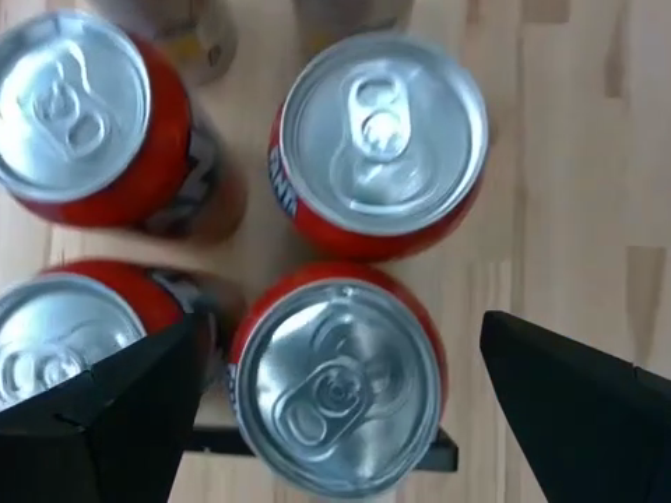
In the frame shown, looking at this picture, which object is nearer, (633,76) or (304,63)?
(304,63)

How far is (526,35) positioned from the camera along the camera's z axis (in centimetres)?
40.2

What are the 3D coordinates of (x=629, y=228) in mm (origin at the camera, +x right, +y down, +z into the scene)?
(244, -19, 389)

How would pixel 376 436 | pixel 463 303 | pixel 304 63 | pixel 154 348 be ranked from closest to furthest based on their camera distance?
pixel 154 348 < pixel 376 436 < pixel 304 63 < pixel 463 303

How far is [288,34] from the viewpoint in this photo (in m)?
0.249

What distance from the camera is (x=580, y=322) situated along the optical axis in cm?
38.3

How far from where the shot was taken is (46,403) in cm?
6.1

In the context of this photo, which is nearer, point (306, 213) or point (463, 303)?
point (306, 213)

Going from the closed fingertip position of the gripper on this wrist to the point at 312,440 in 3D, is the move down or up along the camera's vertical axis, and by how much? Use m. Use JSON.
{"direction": "down", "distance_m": 0.027}

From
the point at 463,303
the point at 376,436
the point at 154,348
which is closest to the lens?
the point at 154,348

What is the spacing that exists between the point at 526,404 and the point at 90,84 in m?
0.134

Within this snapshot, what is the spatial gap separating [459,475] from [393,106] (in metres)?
0.346

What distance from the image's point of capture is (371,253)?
130mm

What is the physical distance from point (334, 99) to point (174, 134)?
0.049 meters

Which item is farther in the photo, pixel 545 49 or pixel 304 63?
pixel 545 49

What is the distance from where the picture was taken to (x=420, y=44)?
0.402ft

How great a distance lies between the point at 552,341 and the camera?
8.8 centimetres

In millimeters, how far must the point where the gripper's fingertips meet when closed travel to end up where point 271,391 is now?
25

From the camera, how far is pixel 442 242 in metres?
0.387

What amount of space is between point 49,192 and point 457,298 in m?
0.325

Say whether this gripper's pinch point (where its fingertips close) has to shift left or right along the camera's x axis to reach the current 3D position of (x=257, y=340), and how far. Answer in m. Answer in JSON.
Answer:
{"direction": "left", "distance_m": 0.023}

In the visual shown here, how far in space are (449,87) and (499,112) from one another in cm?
30.5

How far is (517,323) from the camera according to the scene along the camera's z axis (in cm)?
9.8

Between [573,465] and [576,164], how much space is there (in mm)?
371

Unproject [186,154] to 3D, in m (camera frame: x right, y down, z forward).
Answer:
(-0.047, -0.030, 0.140)

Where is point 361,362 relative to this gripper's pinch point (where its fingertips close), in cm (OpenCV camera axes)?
(0.3, 0.8, 0.3)

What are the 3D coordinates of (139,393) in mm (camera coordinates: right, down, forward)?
(-31, 22, 70)
